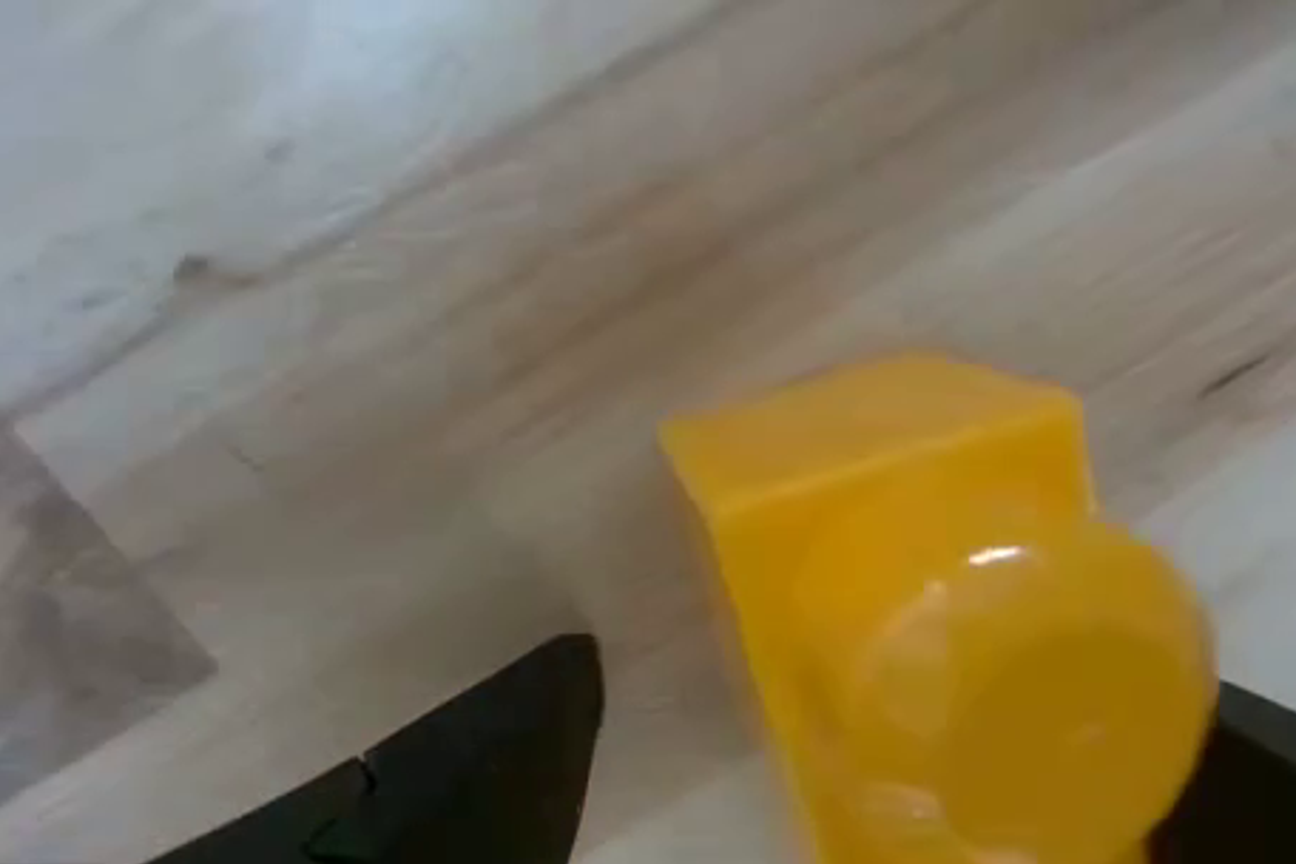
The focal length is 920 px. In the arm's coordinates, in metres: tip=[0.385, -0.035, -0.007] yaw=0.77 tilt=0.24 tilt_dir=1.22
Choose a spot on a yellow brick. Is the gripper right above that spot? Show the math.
Yellow brick: pixel (950, 669)
Going straight down, the gripper lands at: (855, 680)
Offset right in the picture ~ -0.008 m, ignoring height (the point only appears right of the landing spot because of the viewpoint)
Offset up in the picture ~ 0.020 m
Picture right, in the arm's axes = (cos(yaw), sin(yaw)) = (cos(0.77), sin(0.77)) = (0.718, 0.696)
Picture up, in the arm's axes = (-sin(yaw), cos(yaw)) = (-0.696, 0.718)
Move = offset right * picture right + offset up * picture up = -0.008 * (0.718, 0.696) + 0.020 * (-0.696, 0.718) = (-0.020, 0.009) m
Goal = tip + move = (0.385, -0.035) + (-0.020, 0.009) = (0.365, -0.026) m
Distance to move = sqrt((-0.020)**2 + 0.009**2) = 0.022 m
Lined up (within 0.02 m)? 0.022 >= 0.02, so no
